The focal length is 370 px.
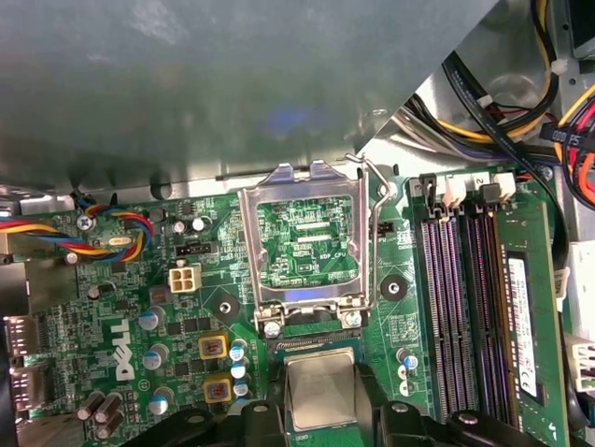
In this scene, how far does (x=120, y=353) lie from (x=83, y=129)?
11.2 cm

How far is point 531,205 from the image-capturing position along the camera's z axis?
135mm

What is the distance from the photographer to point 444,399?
0.16 metres

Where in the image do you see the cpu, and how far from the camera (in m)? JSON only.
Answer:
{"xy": [321, 393], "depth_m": 0.152}

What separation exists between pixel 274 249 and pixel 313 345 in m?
0.04

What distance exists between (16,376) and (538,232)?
8.42 inches

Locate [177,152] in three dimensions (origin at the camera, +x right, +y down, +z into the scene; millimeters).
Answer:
(-37, -22, 116)

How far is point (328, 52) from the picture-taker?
60 millimetres

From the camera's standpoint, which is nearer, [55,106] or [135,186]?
[55,106]

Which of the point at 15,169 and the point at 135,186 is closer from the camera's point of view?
the point at 15,169

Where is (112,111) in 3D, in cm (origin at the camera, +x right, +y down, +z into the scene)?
(-3.8, -2.3, 7.5)

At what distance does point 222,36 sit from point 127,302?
139 millimetres

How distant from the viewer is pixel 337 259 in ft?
0.54

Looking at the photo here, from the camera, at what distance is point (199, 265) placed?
0.16 m

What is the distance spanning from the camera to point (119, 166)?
126mm

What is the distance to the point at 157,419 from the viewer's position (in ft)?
0.52

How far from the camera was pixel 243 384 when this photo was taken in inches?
6.02

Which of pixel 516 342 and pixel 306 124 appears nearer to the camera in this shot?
pixel 306 124
